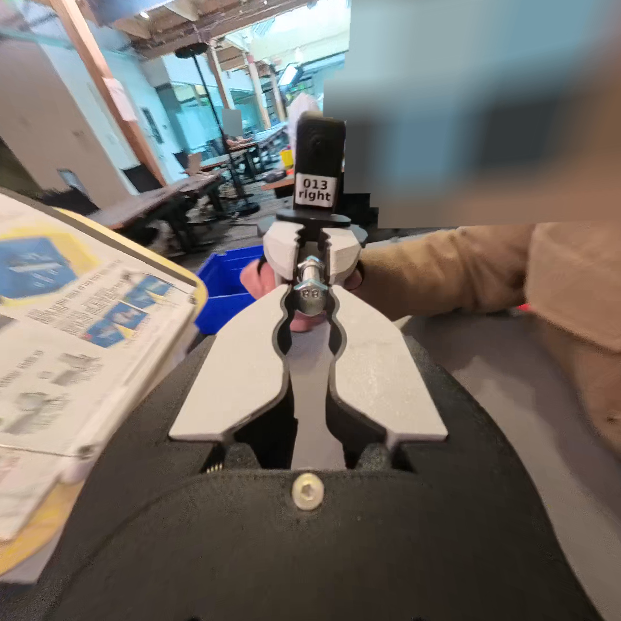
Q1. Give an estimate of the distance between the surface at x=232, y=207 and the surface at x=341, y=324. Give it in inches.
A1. 189 inches

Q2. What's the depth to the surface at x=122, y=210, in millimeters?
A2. 2271 millimeters

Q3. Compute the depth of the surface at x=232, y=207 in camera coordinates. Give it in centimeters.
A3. 437 centimeters

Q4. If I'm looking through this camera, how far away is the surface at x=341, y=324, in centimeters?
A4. 10 centimeters

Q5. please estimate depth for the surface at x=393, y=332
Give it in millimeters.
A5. 95 millimeters

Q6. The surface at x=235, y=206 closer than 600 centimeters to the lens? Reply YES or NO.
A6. YES

